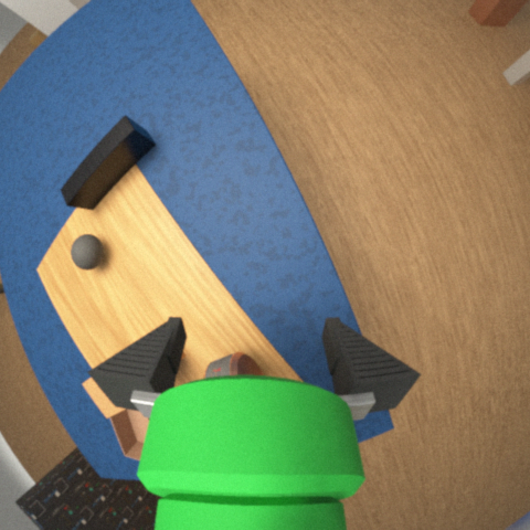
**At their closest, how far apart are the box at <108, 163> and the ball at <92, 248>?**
3.3 centimeters.

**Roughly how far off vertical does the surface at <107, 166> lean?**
1 deg.

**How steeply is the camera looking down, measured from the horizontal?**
82 deg.

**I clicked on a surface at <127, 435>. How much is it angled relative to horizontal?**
90 deg.

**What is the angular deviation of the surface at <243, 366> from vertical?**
0 deg.

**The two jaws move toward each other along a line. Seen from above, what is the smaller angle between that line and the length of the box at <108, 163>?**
37 deg.

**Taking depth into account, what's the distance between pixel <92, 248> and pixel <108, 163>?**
9.5 centimeters.

